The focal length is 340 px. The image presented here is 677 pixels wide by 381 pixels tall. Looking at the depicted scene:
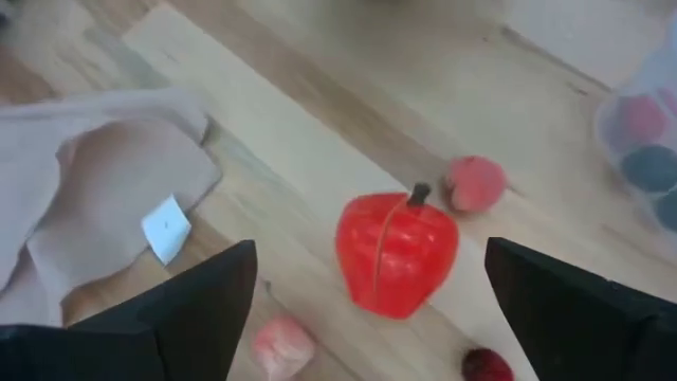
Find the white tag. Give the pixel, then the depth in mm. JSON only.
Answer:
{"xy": [167, 229], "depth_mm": 203}

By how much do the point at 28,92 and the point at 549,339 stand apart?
33.9cm

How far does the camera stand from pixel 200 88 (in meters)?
0.24

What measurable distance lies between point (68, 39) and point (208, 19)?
0.359ft

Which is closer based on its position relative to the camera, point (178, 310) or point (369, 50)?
point (178, 310)

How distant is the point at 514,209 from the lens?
19.9 centimetres

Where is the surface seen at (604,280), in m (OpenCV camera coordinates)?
(0.058, 0.020, 0.074)

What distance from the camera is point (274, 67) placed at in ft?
0.78

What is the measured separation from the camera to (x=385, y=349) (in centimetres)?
18.4

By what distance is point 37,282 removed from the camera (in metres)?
0.20

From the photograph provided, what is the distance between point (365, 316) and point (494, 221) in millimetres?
92

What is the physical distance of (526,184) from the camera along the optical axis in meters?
0.20

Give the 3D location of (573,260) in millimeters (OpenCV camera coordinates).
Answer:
(131, 39, 189)

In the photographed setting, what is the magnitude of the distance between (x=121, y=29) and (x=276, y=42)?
122 millimetres

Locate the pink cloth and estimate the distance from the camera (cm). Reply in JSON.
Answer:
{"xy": [95, 168], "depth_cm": 21.4}

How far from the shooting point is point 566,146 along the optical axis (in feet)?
0.68

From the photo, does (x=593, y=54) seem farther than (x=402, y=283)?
Yes

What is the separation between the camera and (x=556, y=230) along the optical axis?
0.20m

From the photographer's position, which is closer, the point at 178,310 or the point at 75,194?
the point at 178,310
